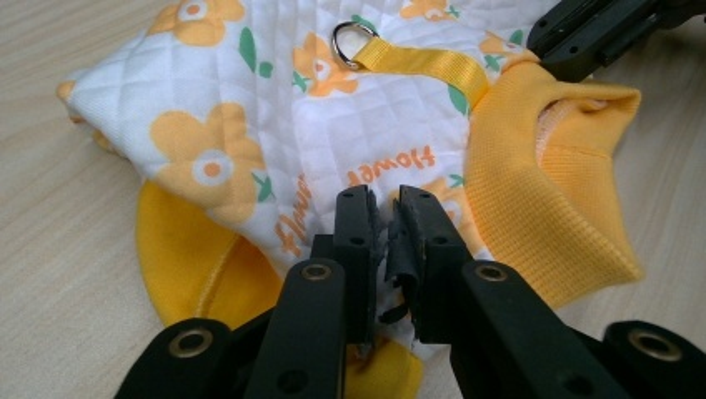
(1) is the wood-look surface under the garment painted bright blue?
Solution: No, the surface is a pale beige-grey wood look, not bright blue.
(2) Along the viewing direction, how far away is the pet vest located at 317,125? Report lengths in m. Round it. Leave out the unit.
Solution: 0.11
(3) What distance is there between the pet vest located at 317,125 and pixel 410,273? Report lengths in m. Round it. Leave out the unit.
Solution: 0.06
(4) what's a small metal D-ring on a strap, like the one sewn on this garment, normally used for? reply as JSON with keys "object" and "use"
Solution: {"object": "metal D-ring", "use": "clipping on a leash or similar attachment"}
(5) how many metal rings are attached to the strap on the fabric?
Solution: just one
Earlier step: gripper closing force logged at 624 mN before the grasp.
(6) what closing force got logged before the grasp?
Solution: The logged closing force was 624 mN.
